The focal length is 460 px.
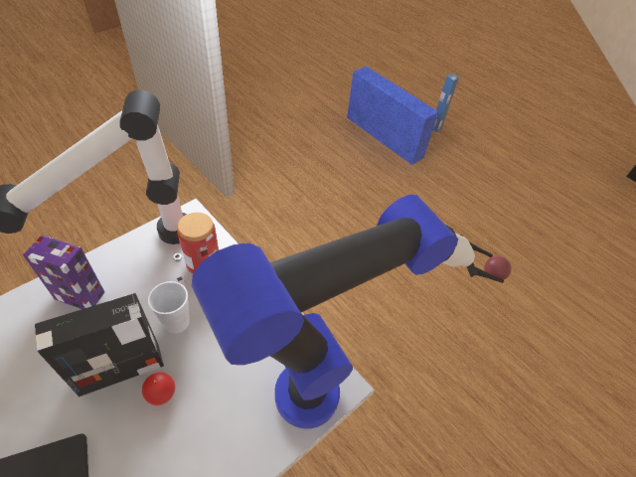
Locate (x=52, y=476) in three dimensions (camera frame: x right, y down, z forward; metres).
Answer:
(-0.487, 0.436, 0.840)

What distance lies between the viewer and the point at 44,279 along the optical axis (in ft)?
3.316

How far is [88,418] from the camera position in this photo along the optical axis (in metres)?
0.919

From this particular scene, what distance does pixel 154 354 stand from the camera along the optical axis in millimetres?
946

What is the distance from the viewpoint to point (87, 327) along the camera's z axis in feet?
2.669

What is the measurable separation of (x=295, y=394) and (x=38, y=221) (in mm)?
1825

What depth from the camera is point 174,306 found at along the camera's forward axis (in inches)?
41.89

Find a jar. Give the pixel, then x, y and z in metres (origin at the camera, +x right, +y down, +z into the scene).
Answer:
(197, 238), at (-0.274, 0.001, 1.042)

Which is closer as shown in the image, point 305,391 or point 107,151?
point 305,391

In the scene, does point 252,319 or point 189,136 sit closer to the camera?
point 252,319

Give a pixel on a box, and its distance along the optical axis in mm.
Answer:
(65, 272), 947 mm

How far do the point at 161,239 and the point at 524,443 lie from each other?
56.57 inches

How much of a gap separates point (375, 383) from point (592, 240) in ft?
4.553

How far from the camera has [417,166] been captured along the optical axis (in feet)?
8.433

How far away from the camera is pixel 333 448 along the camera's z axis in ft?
5.242

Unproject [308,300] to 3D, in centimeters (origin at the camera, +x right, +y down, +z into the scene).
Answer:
(-1.3, 8.2, 60.9)

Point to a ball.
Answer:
(498, 266)

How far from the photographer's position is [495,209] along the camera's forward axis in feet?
7.863

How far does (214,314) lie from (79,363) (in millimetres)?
477
